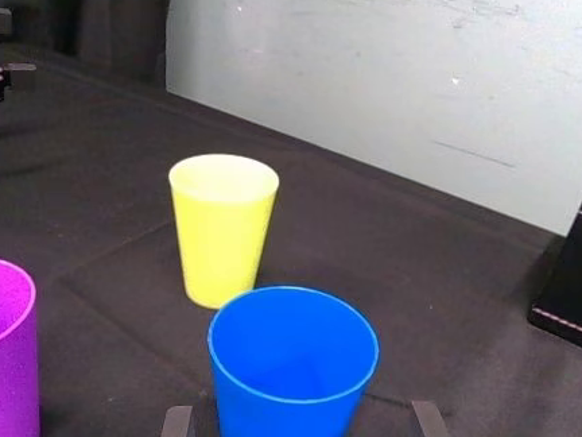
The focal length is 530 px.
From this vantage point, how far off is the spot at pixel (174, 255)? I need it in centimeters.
About 37.9 centimeters from the camera.
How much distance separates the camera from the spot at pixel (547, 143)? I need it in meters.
The spot at pixel (547, 143) sits about 0.696 meters away.
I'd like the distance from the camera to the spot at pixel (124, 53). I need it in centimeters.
Estimated at 91.8 centimeters.
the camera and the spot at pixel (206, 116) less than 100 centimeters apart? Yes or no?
yes
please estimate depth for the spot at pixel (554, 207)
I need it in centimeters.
The depth is 71.4 centimeters.
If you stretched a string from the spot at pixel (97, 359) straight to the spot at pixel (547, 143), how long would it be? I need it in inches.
roughly 24.6 inches
